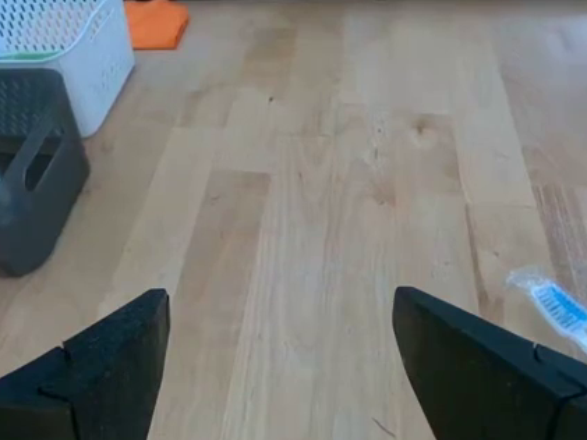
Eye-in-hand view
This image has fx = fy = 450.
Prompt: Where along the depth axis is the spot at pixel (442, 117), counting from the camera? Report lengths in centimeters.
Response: Roughly 39.1 centimeters from the viewpoint.

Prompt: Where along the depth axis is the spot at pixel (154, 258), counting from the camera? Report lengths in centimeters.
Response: Roughly 30.4 centimeters from the viewpoint.

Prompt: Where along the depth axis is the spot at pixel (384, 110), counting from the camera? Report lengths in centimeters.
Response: Roughly 39.8 centimeters from the viewpoint.

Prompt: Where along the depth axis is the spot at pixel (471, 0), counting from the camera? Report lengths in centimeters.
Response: Roughly 50.9 centimeters from the viewpoint.

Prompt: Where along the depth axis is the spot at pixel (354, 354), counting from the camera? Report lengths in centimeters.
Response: Roughly 26.3 centimeters from the viewpoint.

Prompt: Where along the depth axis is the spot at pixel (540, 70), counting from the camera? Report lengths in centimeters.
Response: Roughly 42.8 centimeters from the viewpoint.

